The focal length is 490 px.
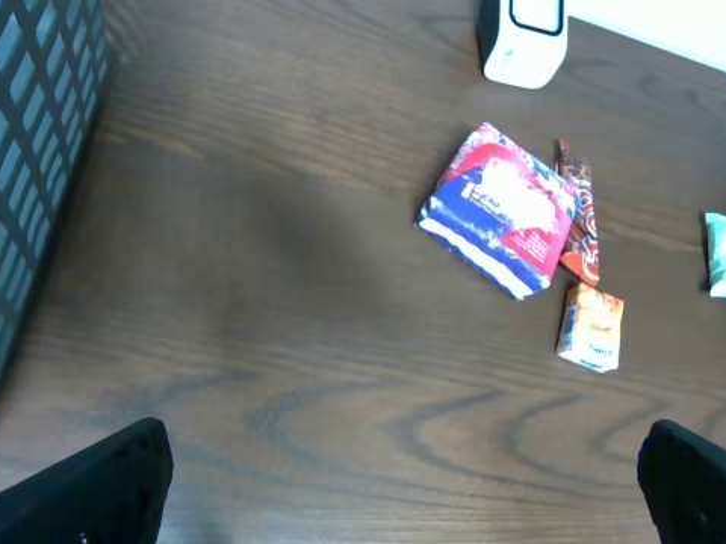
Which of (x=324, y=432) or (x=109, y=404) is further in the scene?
(x=324, y=432)

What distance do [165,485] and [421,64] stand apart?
21.12 inches

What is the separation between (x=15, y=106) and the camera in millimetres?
267

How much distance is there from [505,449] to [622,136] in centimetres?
43.6

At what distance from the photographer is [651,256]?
553mm

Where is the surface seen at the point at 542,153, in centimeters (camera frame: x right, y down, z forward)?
(20.9, -13.8, 55.6)

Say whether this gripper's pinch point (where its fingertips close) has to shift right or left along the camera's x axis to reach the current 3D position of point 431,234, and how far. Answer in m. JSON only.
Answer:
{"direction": "right", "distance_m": 0.060}

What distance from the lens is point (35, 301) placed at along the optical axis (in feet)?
1.191

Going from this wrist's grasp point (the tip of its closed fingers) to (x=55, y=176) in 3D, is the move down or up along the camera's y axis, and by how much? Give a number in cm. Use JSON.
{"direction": "up", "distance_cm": 9.9}

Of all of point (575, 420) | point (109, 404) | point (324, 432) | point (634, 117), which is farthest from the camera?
point (634, 117)

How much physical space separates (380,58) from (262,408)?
38.1cm

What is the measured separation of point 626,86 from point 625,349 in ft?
1.249

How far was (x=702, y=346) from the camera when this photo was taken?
530 millimetres

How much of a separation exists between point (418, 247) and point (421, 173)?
8.3 cm

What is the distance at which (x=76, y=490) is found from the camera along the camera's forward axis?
0.074 metres

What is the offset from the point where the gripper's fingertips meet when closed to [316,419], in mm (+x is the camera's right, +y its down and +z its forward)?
(-42, 82, 294)

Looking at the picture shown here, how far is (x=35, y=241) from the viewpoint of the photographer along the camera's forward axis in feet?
1.108

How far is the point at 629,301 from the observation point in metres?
0.521

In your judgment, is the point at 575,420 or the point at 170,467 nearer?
the point at 170,467

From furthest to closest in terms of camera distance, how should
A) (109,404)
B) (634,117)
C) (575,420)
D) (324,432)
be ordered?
(634,117) > (575,420) > (324,432) > (109,404)

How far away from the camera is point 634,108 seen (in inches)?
25.06

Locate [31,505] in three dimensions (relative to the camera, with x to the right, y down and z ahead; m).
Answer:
(-0.043, 0.030, 0.067)

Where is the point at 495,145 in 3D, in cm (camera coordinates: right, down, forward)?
(13.0, -12.4, 47.4)

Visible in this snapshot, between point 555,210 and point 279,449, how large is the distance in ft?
1.106

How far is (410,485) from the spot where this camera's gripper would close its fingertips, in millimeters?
328

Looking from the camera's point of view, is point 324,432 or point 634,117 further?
point 634,117

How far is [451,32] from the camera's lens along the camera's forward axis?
579 millimetres
